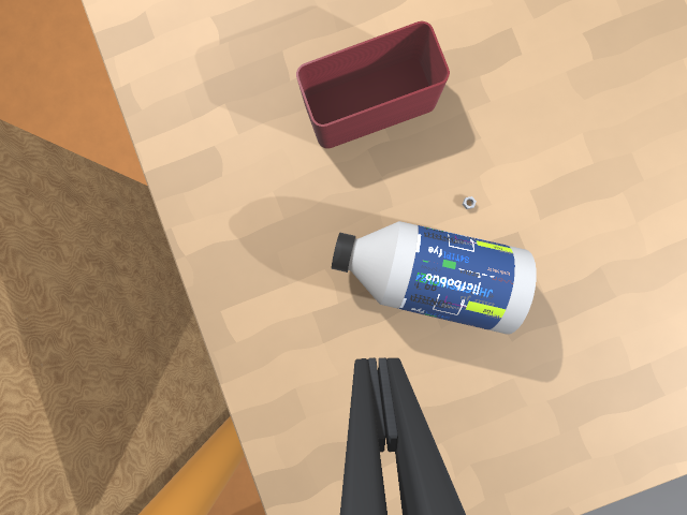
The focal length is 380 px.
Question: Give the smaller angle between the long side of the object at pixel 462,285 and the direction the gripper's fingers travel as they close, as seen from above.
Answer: around 14°

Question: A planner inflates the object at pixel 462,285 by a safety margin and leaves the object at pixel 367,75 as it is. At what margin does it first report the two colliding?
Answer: around 0.081 m

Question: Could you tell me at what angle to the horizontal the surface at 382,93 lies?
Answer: around 0°

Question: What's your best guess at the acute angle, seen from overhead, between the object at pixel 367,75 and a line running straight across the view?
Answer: around 20°

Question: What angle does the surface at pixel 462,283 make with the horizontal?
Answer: around 9°

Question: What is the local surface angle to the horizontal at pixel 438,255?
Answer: around 18°

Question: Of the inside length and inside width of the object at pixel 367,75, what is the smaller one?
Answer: around 0.050 m

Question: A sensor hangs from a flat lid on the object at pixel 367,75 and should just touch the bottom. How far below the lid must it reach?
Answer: around 0.047 m

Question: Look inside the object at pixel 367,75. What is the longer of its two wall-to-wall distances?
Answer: around 0.109 m

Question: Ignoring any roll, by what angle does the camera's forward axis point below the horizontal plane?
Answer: around 86°

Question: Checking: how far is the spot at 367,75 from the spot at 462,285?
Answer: around 0.209 m

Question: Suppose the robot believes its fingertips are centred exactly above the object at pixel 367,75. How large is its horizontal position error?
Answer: around 0.184 m

